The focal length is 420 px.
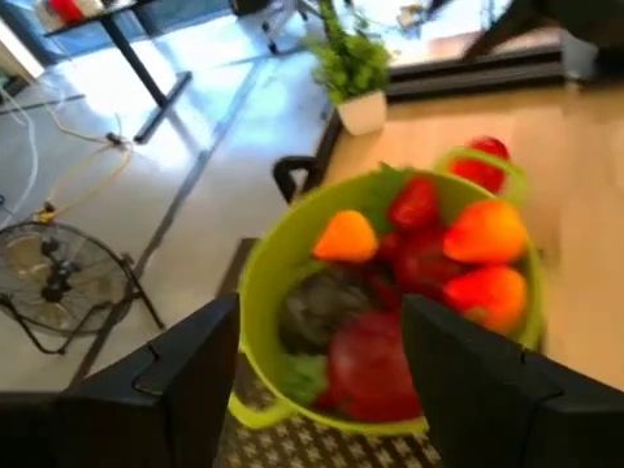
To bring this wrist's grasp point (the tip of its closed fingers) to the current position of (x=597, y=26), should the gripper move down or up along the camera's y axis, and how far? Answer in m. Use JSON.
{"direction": "up", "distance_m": 0.159}

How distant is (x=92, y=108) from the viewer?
3313 millimetres

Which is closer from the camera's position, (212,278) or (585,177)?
(585,177)

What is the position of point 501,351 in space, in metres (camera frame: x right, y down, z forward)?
(0.033, 0.020, 0.075)

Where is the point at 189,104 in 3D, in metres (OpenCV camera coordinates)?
(-0.838, -0.878, 2.804)

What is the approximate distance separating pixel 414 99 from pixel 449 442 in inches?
25.37

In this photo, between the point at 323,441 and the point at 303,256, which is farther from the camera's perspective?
the point at 303,256

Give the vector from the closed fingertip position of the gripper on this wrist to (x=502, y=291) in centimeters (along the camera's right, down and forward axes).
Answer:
(8.4, 0.6, 8.6)

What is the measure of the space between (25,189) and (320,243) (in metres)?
3.287

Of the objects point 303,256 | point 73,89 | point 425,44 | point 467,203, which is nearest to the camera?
point 467,203

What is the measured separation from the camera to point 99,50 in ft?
13.394

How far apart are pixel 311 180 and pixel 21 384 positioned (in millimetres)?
1769

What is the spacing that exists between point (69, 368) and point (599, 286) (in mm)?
1830

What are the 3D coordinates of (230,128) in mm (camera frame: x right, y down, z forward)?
(-479, -619, 2434)

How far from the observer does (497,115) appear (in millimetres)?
589

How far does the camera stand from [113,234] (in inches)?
84.03

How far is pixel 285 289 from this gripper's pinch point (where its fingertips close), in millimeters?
155

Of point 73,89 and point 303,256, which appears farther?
point 73,89

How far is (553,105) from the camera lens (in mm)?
566

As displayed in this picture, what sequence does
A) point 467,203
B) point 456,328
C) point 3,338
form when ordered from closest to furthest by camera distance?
point 456,328 < point 467,203 < point 3,338

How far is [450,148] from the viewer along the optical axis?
577 mm

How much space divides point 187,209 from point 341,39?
165.1 centimetres

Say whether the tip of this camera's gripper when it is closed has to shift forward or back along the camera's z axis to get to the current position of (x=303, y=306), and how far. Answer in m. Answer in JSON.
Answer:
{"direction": "forward", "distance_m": 0.112}

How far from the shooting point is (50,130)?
10.905ft

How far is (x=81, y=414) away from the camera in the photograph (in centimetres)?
3.6

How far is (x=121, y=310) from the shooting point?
164.4 centimetres

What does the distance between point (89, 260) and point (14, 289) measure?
1.093ft
